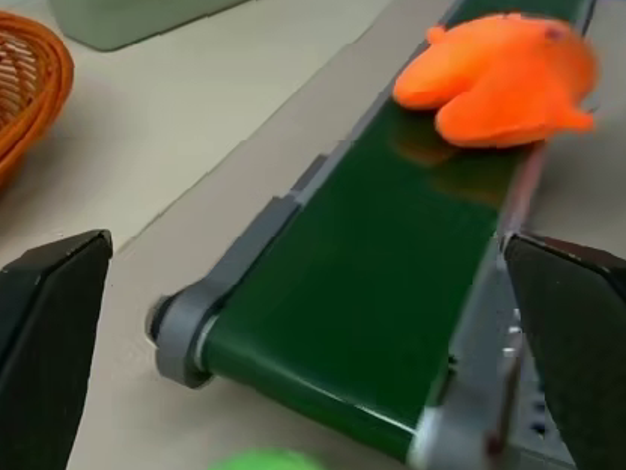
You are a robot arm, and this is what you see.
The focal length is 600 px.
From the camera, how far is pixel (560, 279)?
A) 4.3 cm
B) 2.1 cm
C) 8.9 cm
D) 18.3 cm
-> C
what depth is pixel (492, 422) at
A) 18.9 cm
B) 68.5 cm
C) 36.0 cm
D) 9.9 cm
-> A
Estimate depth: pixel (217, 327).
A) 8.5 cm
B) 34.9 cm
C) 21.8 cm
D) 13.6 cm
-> C
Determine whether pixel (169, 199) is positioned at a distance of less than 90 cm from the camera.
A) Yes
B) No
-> A
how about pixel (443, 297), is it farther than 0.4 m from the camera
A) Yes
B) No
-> B
